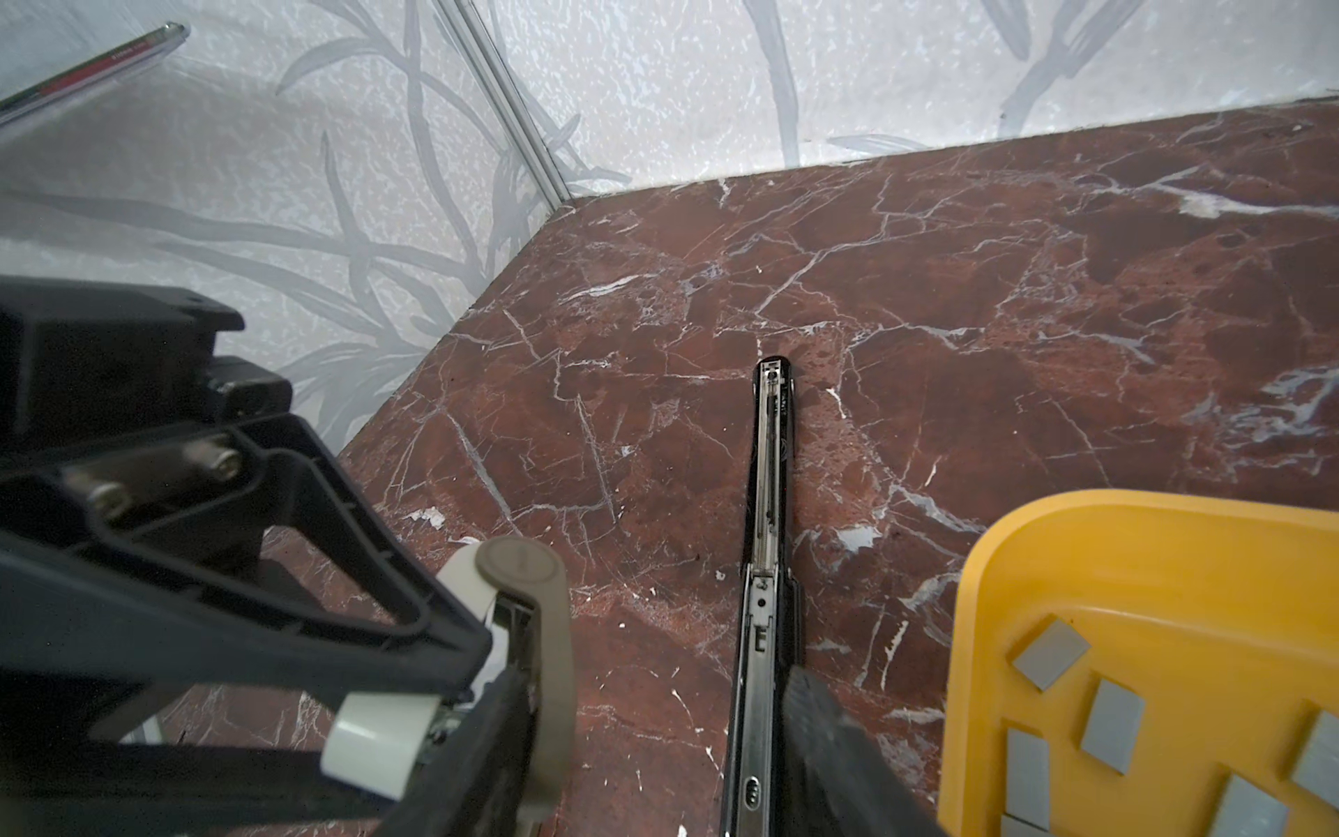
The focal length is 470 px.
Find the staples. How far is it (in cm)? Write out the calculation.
Position in the image: (1051, 653)
Edge pixels: (1027, 678), (1074, 631)
Apparent size = √((1074 − 1027)² + (678 − 631)²) = 66 px
Physical size ≈ 2.7 cm
Distance from the camera = focal length × physical size ÷ apparent size = 470 × 2.7 ÷ 66 = 19.2 cm
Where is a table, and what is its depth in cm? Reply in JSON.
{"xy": [1016, 291], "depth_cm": 30.8}
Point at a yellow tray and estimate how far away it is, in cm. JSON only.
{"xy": [1086, 535], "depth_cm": 17.4}
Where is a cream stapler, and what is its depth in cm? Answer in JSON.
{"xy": [517, 573], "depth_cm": 12.9}
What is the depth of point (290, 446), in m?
0.115
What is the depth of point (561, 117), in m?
0.672
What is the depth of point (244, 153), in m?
0.490
